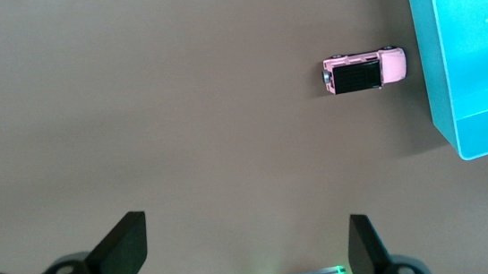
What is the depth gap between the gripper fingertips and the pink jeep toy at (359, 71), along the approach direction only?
36 centimetres forward.
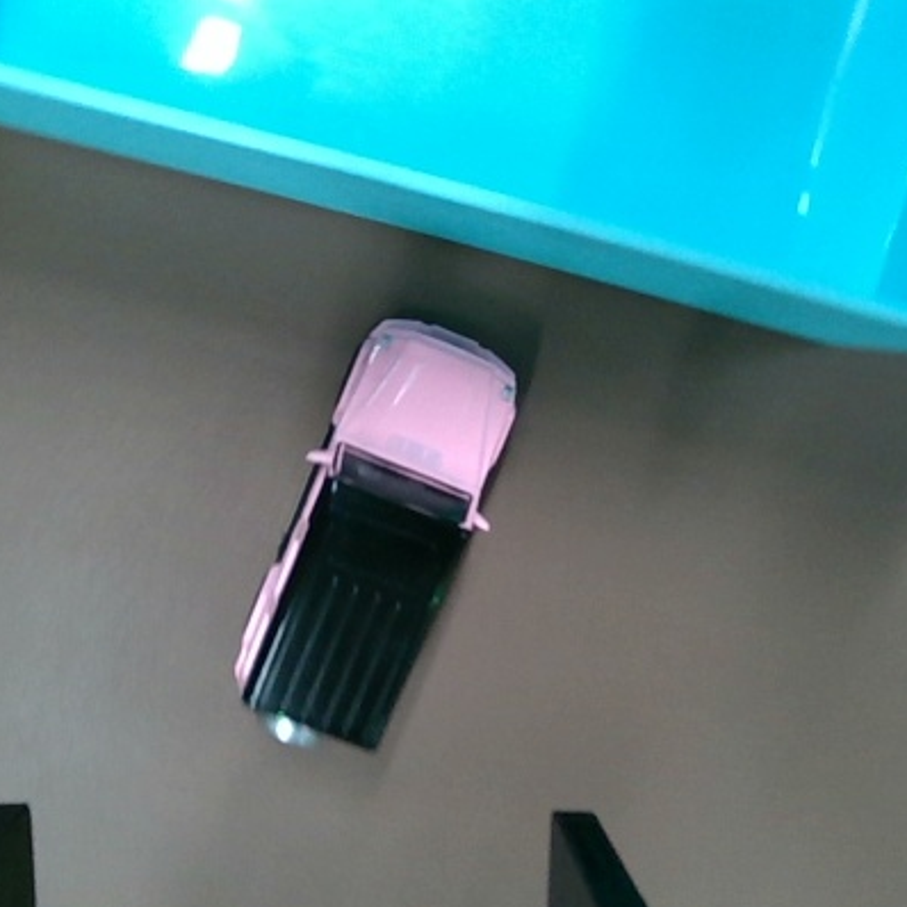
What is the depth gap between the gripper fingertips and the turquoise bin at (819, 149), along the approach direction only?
14 centimetres forward.
